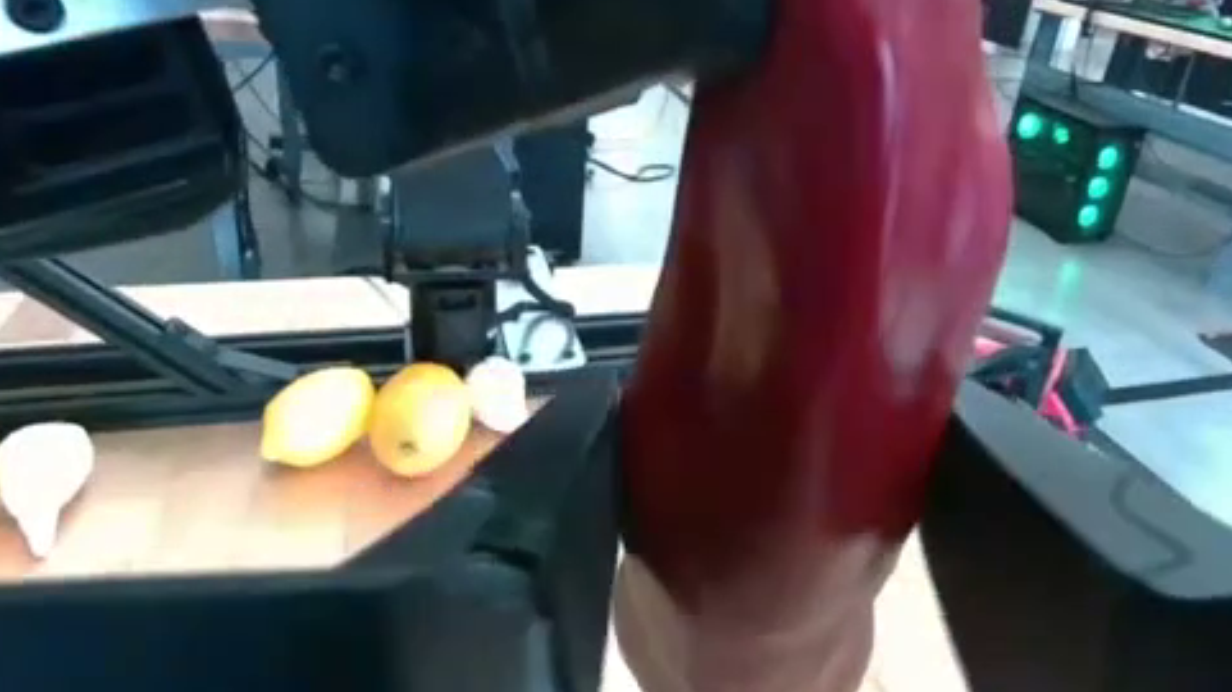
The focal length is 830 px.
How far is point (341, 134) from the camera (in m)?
0.114
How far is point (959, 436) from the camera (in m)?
0.086
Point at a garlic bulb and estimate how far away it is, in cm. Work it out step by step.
Position in the image: (44, 454)
Opposite edges: (44, 424), (44, 554)
Size in pixels = 554 - 424 = 130 px
Physical size ≈ 6.5 cm
Depth = focal length · physical size / size in pixels = 830 · 6.5 / 130 = 41.5 cm
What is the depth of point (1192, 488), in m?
1.960
